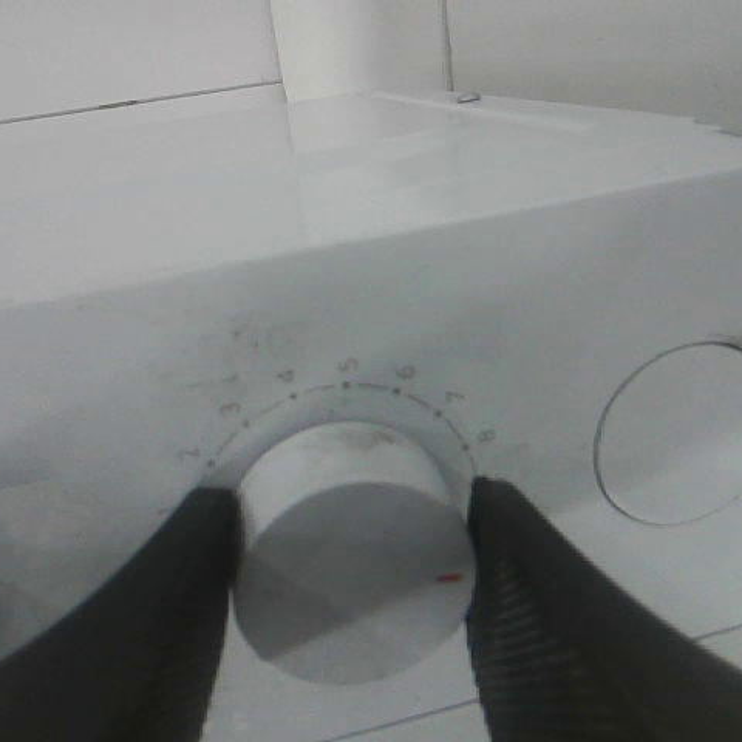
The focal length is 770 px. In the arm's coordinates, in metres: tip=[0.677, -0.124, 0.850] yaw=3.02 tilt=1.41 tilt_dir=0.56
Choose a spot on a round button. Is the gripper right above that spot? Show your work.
Round button: pixel (688, 428)
Going straight down, the gripper lands at: (347, 543)
Offset right in the picture ≈ -0.008 m (measured in the arm's xy plane; from this camera angle, the point appears right of the landing spot)
Offset up in the picture ≈ -0.002 m
Picture right, in the arm's axes = (cos(yaw), sin(yaw)) = (cos(3.02), sin(3.02)) = (-0.993, 0.121)
Picture up, in the arm's axes = (-sin(yaw), cos(yaw)) = (-0.121, -0.993)
Move = offset right · picture right + offset up · picture up = -0.008 · (-0.993, 0.121) + (-0.002) · (-0.121, -0.993) = (0.008, 0.001) m
Goal = tip + move = (0.677, -0.124) + (0.008, 0.001) = (0.685, -0.123) m
Distance to move = √(0.008² + 0.001²) = 0.008 m
Lined up (within 0.02 m)? 0.008 < 0.02, so yes
